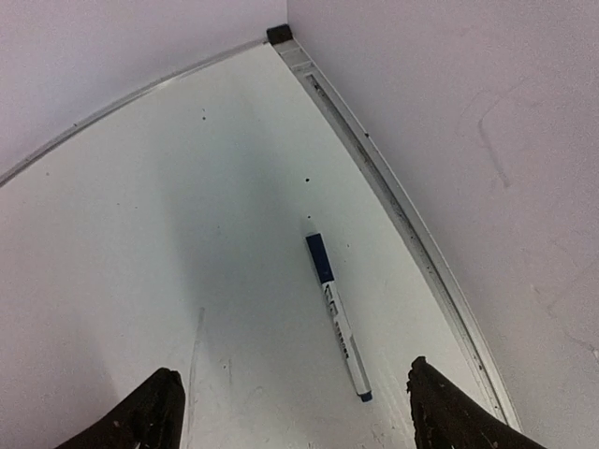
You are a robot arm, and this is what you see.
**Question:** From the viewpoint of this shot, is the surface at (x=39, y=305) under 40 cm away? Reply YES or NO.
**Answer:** YES

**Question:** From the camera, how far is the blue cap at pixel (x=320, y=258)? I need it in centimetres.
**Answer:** ~25.9 cm

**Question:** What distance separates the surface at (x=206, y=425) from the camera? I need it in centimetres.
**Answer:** ~22.0 cm

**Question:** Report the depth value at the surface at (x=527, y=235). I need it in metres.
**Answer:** ~0.164 m

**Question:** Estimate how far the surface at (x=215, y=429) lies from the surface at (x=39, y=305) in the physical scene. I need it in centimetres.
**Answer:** ~21.7 cm

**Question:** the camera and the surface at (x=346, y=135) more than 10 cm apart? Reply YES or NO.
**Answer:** YES

